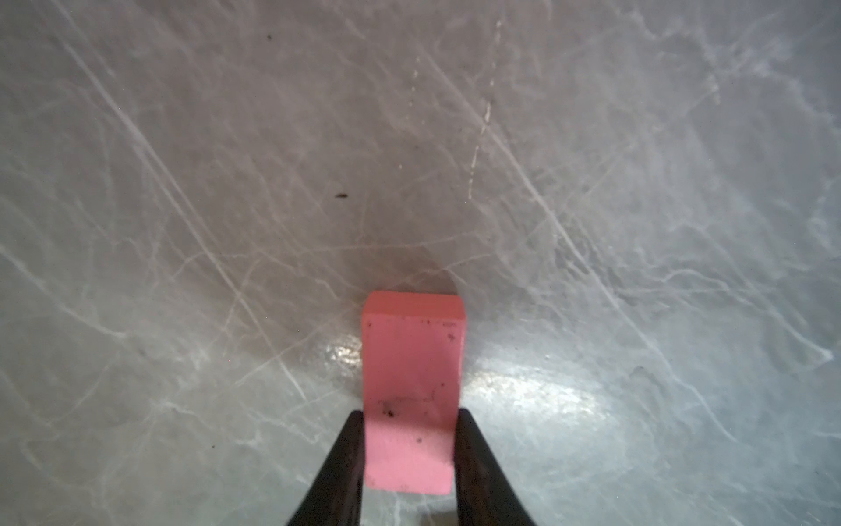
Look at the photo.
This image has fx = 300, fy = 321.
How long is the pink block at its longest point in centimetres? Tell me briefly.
Somewhere around 6 cm.
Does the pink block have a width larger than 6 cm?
no
